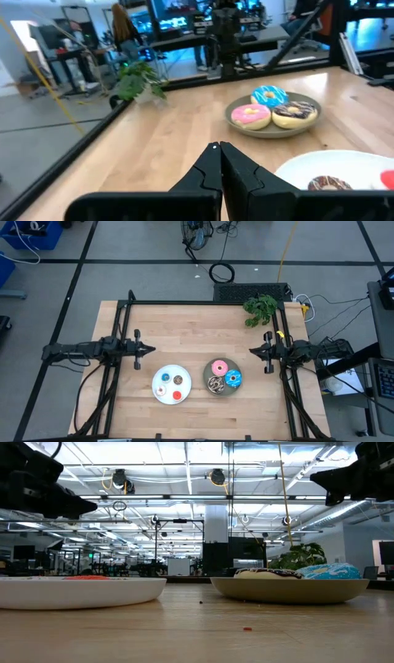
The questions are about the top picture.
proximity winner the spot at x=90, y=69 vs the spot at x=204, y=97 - The spot at x=204, y=97.
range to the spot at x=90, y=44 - 439.7 cm.
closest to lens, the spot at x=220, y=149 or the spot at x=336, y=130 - The spot at x=220, y=149.
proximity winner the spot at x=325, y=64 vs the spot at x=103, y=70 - The spot at x=325, y=64.
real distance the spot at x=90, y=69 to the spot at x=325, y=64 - 465.4 cm.
